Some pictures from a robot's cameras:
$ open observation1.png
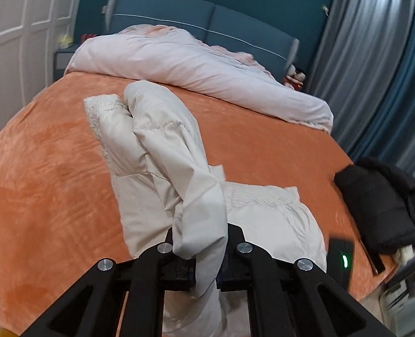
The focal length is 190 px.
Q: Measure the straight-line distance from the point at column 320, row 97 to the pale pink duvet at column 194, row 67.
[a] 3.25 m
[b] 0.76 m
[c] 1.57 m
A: c
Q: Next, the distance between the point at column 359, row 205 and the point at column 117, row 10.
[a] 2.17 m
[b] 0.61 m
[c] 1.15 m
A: a
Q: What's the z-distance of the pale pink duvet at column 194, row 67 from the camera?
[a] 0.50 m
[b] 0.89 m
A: b
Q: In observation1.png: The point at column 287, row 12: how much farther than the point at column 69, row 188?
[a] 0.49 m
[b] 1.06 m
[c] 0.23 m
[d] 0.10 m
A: b
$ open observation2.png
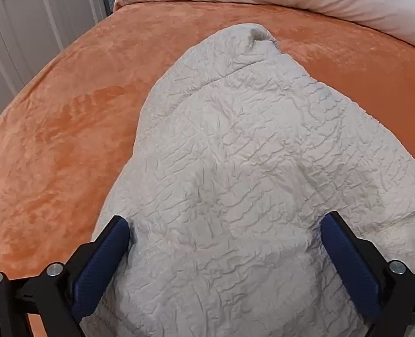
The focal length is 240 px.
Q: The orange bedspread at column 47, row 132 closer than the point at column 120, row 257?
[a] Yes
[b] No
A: b
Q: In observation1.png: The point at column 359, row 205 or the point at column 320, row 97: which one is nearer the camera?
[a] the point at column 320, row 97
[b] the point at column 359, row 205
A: b
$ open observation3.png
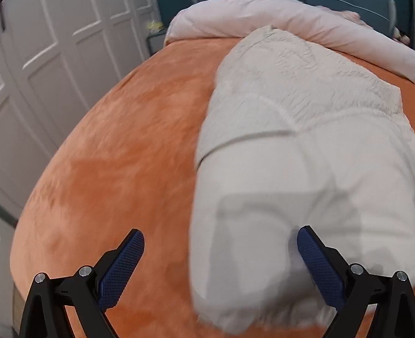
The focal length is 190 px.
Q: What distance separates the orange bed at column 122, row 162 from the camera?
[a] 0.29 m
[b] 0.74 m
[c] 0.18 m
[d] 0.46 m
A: a
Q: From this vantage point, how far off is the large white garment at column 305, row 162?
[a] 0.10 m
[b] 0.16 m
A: a
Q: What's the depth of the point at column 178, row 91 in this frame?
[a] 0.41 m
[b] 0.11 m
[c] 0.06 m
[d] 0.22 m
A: a
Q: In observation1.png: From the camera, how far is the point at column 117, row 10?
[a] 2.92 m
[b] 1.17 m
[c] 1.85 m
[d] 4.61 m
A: b
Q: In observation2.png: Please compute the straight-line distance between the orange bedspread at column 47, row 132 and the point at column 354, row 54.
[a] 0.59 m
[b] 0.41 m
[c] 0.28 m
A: a
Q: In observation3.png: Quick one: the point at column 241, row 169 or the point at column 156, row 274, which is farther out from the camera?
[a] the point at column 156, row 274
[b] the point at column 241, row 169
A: a
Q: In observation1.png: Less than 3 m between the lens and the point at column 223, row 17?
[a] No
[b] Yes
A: b
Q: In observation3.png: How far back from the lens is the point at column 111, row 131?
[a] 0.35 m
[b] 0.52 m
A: a
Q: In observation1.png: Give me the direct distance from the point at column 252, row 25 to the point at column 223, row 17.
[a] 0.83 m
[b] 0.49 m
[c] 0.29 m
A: c
